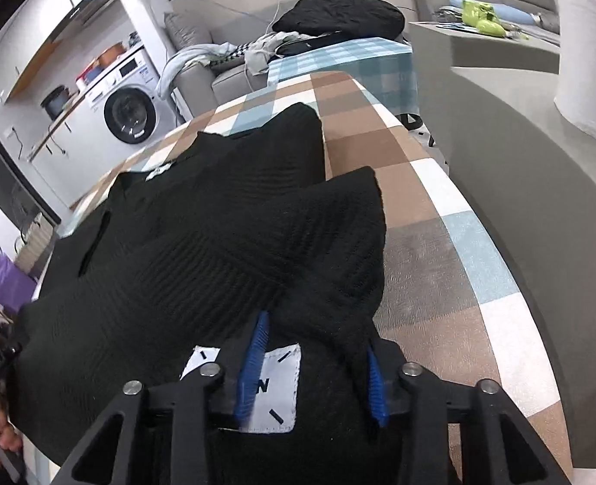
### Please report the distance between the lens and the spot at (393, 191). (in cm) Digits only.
19.5

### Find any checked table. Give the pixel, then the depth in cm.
(449, 238), 15.4 centimeters

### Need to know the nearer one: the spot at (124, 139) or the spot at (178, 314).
spot at (178, 314)

